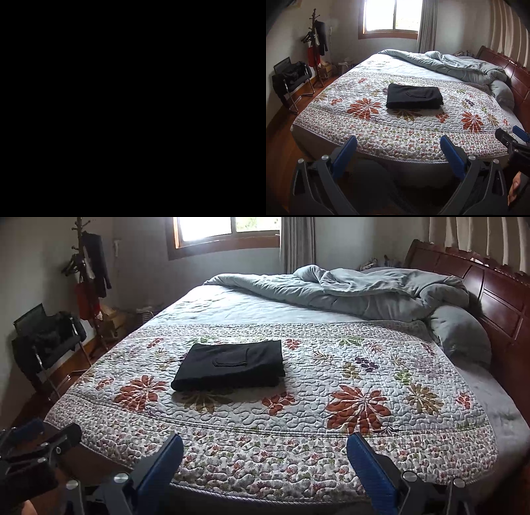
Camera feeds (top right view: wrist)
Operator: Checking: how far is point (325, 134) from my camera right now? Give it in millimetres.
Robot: 357mm
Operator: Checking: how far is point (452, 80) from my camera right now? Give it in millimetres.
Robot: 949mm
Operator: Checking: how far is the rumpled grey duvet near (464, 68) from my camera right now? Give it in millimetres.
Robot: 904mm
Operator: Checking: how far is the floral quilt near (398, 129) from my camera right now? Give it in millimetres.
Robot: 433mm
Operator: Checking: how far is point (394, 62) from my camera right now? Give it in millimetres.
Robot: 1303mm
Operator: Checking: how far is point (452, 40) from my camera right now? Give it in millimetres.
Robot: 1671mm
